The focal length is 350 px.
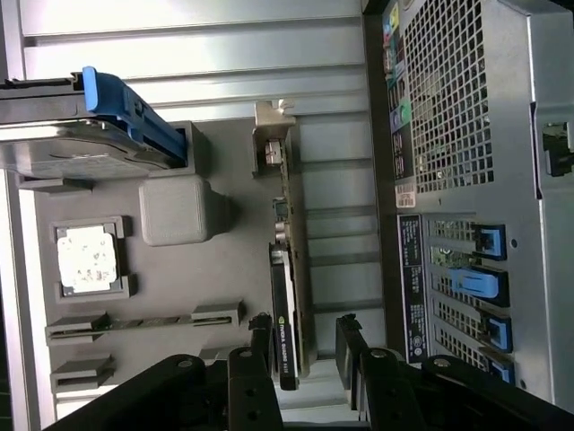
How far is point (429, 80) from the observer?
0.211m

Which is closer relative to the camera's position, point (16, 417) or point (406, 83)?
point (406, 83)

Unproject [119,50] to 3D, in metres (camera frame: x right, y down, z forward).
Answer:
(-0.139, -0.141, 0.292)

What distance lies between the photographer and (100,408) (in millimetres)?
78

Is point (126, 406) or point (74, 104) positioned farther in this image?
point (74, 104)

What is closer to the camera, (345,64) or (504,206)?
(504,206)

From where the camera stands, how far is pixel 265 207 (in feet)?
0.959

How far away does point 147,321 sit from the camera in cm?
27.9

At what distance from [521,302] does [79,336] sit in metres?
0.285

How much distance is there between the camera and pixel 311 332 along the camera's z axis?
0.972ft

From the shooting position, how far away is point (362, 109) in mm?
296

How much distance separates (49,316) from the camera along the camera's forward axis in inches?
11.39

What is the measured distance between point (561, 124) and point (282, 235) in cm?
14.6

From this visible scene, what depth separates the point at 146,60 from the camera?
0.292 metres

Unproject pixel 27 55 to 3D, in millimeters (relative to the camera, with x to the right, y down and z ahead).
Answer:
(-215, -137, 291)

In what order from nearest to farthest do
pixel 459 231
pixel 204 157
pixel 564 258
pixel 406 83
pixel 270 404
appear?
pixel 270 404
pixel 564 258
pixel 459 231
pixel 406 83
pixel 204 157

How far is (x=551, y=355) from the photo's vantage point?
130 millimetres

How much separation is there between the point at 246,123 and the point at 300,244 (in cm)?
11.0

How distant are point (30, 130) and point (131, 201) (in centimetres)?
15.1

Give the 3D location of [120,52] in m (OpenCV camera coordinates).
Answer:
(-0.138, -0.140, 0.292)

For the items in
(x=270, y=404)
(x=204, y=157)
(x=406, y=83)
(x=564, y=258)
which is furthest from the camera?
(x=204, y=157)

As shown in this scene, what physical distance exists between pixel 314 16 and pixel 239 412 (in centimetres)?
30.6

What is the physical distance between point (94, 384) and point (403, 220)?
27.0cm
